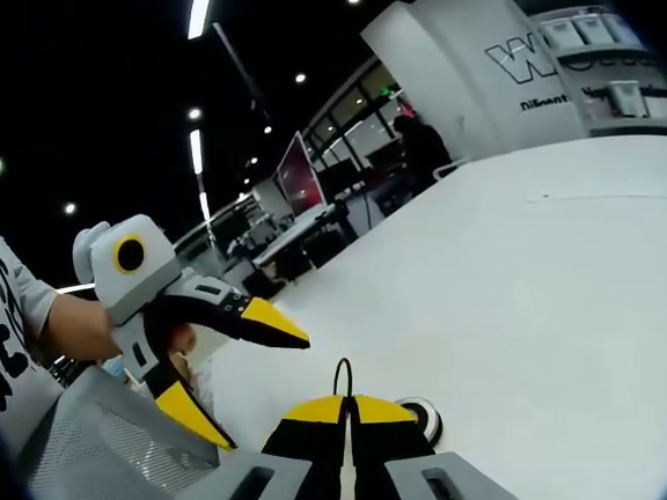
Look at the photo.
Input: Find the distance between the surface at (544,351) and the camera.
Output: 0.112 metres
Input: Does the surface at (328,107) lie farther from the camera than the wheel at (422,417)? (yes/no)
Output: yes
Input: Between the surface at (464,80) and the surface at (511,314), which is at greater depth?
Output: the surface at (464,80)
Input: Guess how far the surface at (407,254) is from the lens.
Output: 0.407 metres
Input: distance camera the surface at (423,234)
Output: 0.452 metres
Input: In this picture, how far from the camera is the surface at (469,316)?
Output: 0.193 metres
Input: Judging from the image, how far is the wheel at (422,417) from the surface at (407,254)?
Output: 0.317 metres
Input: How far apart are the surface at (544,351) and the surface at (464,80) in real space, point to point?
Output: 2.395 metres
